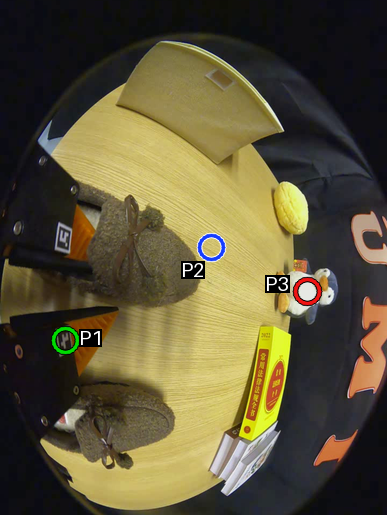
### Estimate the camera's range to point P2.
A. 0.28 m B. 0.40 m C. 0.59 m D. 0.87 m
A

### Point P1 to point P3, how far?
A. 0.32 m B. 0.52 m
B

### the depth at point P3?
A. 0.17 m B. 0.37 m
B

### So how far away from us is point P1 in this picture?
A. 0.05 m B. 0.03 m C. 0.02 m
A

